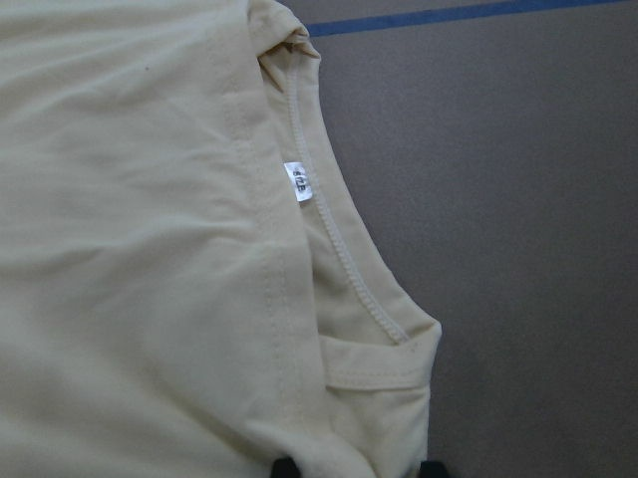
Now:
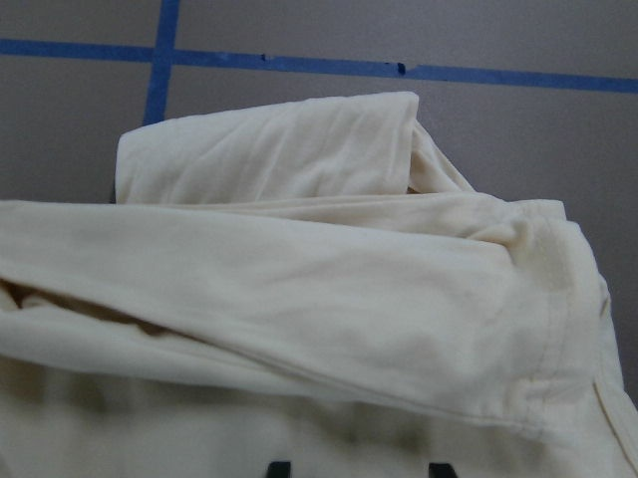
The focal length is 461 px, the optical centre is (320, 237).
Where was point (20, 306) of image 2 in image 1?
out of view
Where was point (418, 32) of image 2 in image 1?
out of view
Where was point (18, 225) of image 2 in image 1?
out of view
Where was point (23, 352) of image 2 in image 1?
out of view
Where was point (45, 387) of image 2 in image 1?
out of view
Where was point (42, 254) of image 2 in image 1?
out of view
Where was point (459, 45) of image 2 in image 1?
out of view
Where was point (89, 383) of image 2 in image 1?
out of view
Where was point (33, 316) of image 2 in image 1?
out of view
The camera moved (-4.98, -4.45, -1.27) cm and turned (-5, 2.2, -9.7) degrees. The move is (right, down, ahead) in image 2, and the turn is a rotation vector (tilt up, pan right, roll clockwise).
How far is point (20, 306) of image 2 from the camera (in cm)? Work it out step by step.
In image 1: out of view, so can't triangulate
Depth ≈ 18.5 cm
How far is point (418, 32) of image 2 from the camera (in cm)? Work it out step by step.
In image 1: out of view, so can't triangulate
Depth ≈ 26.3 cm
